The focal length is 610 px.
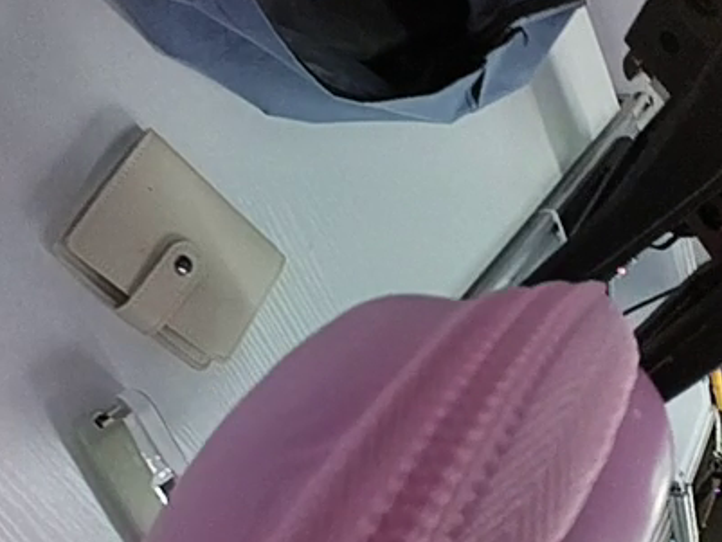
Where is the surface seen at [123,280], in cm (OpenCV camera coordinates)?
(-11.1, 0.3, 27.2)

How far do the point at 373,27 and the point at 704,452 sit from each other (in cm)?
91.5

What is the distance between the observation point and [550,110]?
57.3 centimetres

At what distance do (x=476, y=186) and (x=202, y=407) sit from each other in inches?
11.07

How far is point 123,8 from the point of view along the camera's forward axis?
0.940 feet

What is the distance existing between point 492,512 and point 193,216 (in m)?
0.26

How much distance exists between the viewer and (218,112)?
0.33 m

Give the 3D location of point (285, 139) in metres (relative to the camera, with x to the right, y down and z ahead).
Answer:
(-0.045, -0.078, 0.357)

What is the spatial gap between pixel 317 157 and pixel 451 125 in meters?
0.14

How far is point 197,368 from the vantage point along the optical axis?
1.017 feet

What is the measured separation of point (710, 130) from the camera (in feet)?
0.30

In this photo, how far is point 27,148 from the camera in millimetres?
255

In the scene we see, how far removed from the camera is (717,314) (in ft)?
0.28

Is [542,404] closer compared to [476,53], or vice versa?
[542,404]

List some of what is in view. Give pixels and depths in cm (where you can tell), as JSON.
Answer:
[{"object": "beige snap wallet", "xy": [170, 251], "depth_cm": 28.4}, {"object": "case", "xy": [422, 514]}]

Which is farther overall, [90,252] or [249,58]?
[249,58]

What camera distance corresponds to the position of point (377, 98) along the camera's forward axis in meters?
0.34

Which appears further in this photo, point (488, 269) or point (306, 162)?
point (488, 269)
